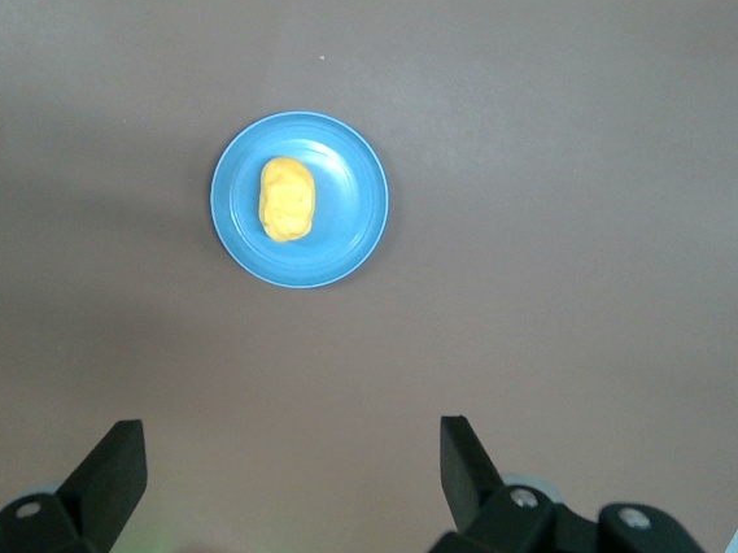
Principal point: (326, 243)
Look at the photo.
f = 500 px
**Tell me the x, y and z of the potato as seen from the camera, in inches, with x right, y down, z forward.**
(-1.6, -1.7, 20.5)

